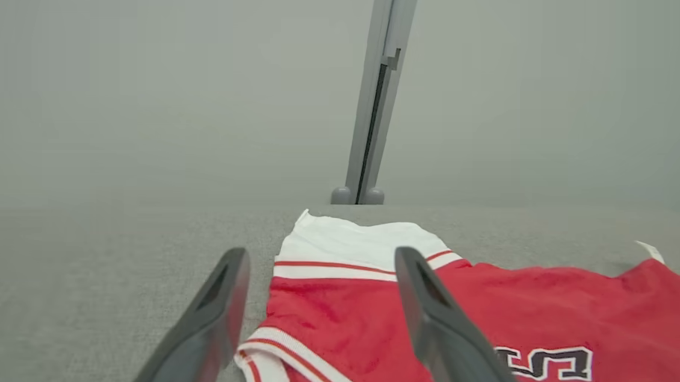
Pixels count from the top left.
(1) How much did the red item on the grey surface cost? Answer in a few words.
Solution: Can't tell from the photo.
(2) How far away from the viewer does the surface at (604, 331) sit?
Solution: 240 millimeters
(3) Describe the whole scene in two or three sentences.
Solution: A red piece of clothing with white and red striped trim lies on a grey surface, with part of some dark lettering or numbering outlined in white showing. Two dark gripper fingers reach in from the bottom of the view. Behind the surface is a plain pale wall or panel with a tall grey metal-looking post in front of it.
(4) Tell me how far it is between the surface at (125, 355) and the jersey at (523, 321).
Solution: 253 millimeters
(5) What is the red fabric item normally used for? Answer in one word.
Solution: Wearing
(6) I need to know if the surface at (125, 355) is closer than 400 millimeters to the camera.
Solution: yes
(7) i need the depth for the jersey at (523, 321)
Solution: 246 millimeters
